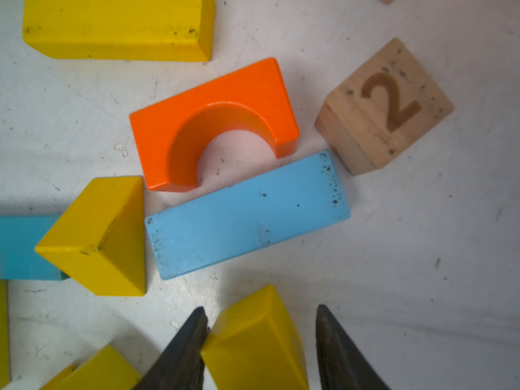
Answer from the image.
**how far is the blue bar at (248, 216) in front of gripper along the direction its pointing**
1.7 cm

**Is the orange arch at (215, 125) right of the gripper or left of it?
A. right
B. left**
B

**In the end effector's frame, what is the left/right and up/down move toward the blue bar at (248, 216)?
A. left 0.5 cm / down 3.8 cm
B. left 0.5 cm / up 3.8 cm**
B

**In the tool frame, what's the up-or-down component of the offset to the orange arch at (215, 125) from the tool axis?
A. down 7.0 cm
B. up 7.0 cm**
B

